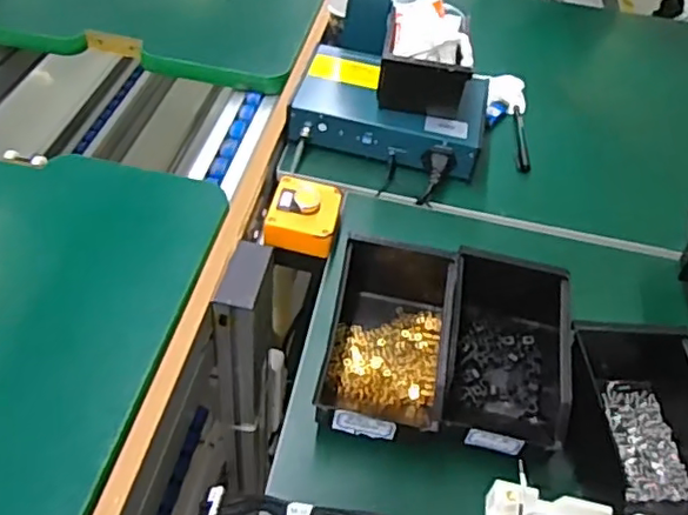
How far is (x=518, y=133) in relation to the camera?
2.945ft

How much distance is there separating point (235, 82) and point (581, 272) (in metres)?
0.480

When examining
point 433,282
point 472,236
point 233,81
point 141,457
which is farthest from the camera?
point 233,81

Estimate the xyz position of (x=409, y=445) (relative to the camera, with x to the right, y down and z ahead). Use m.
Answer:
(0.054, 0.155, 0.568)

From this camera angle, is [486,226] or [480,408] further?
[486,226]

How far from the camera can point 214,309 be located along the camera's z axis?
2.039ft

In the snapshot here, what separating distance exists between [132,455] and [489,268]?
38.1 centimetres

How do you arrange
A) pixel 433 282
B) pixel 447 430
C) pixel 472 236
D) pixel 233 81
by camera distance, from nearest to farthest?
pixel 447 430 < pixel 433 282 < pixel 472 236 < pixel 233 81

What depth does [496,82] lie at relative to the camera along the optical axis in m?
0.939

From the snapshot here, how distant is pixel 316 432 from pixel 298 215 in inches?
9.01

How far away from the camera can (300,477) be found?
557 millimetres

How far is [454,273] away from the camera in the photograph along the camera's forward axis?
622mm

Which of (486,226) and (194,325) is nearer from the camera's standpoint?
(194,325)

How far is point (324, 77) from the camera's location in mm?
827

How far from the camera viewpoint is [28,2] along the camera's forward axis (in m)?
1.024

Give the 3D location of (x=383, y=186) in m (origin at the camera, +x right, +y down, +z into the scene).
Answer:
(0.047, -0.085, 0.798)

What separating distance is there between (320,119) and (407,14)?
182 millimetres

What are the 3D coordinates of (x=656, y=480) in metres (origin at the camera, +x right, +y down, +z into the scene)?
(0.261, 0.185, 0.579)

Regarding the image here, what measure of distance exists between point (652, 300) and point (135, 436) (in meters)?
0.528

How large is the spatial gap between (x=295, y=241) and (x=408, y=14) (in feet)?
1.121

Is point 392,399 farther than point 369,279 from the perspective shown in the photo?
No

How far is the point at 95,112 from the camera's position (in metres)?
1.323

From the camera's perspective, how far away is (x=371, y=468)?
0.563 m
